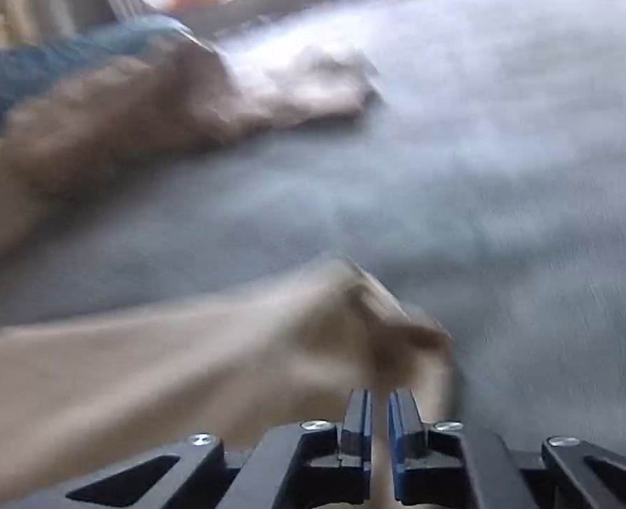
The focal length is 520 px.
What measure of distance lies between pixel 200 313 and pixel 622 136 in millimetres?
331

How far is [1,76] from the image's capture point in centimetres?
99.6

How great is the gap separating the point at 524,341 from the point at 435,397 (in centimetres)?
5.5

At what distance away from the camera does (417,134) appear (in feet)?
1.499

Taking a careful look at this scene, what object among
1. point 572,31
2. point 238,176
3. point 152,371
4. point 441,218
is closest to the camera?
point 152,371

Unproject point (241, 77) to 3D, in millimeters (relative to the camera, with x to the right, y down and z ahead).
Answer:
(-105, -251, 720)

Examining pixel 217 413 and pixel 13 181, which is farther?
pixel 13 181

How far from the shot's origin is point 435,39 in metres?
0.752

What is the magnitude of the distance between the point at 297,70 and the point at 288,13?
1552 mm

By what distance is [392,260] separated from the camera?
303 mm

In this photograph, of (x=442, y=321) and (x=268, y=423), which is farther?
(x=442, y=321)

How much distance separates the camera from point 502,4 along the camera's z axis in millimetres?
920

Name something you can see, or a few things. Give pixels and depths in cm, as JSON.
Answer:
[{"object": "cream cloth", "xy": [365, 315], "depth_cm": 22.5}]

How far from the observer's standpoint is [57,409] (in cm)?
23.3

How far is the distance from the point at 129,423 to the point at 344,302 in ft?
0.355

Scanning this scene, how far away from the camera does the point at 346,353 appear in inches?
8.35

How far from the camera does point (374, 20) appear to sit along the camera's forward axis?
3.443 feet

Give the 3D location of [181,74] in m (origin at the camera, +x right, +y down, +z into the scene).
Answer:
(-0.188, -0.252, 0.698)
